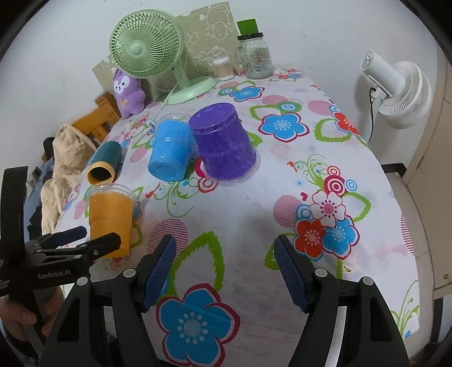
Question: Pulled directly away from the camera, would the orange cup at pixel (112,201) lead the way ahead of the purple plush bunny?
Answer: no

Question: Suppose a laser rangefinder on the camera measures both. Which reflection returns later, the purple plush bunny or the purple cup at pixel (228,154)?
Answer: the purple plush bunny

Question: Which direction, as seen by the camera, would carry the purple plush bunny away from the purple cup at pixel (228,154) rather than toward it: right or left?
Answer: left

Question: From this camera angle, which side of the purple cup at pixel (228,154) should you search to find the purple plush bunny: right or left?
Answer: left

